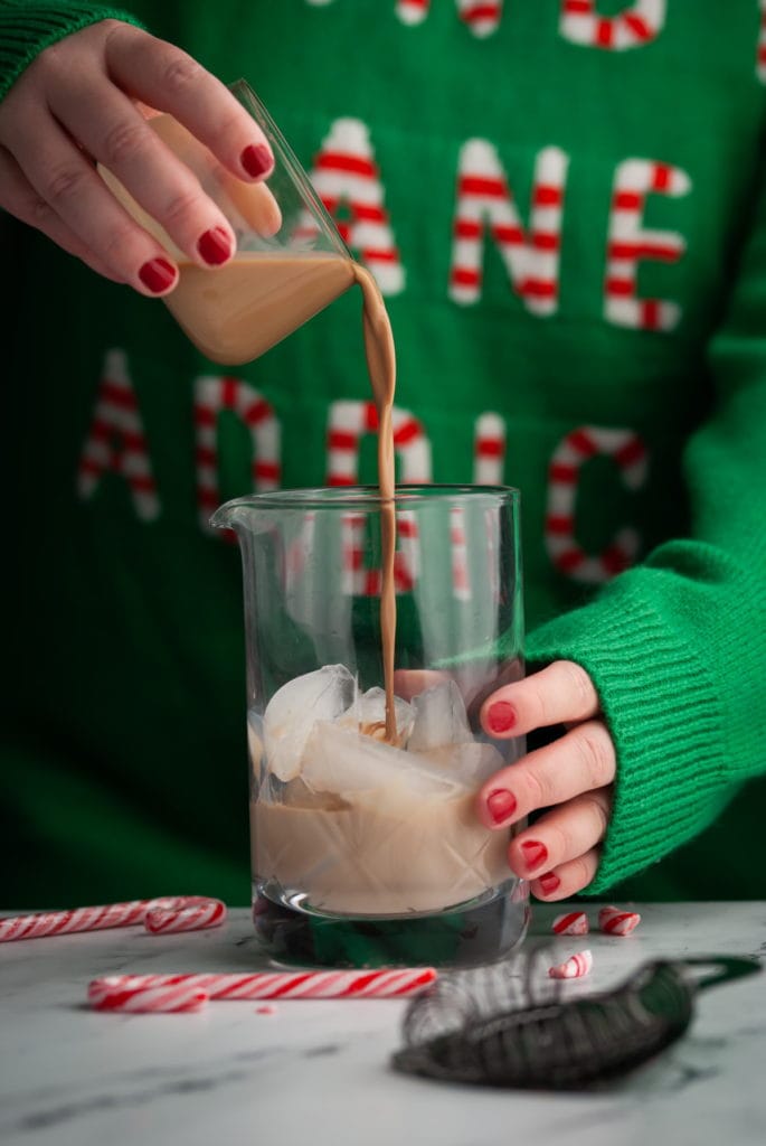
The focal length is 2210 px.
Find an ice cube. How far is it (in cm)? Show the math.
Position in the image: (368, 766)
Edges: (303, 753), (459, 785)
Size in the image = √((459 - 303)² + (785 - 753)²) = 159 px
Real size ≈ 4.8 cm
Depth = focal length · real size / size in the image = 2210 · 4.8 / 159 = 66.7 cm
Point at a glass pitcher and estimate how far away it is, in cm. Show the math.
Position in the image: (336, 748)
Edges: (374, 489), (384, 964)
Size in the image = √((384 - 374)² + (964 - 489)²) = 475 px
Real size ≈ 14.8 cm
Depth = focal length · real size / size in the image = 2210 · 14.8 / 475 = 68.9 cm
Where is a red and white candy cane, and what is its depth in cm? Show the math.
Position in the image: (267, 985)
Edges: (88, 992), (435, 977)
Size in the image = √((435 - 88)² + (992 - 977)²) = 347 px
Real size ≈ 10.6 cm
Depth = focal length · real size / size in the image = 2210 · 10.6 / 347 = 67.5 cm
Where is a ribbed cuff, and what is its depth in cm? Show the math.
Position in the image: (646, 724)
Edges: (621, 578), (673, 848)
Size in the image = √((673 - 621)² + (848 - 578)²) = 275 px
Real size ≈ 9.5 cm
Depth = focal length · real size / size in the image = 2210 · 9.5 / 275 = 76.3 cm
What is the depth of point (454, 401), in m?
0.99
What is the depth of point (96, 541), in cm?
98.6
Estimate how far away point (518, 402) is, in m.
0.99
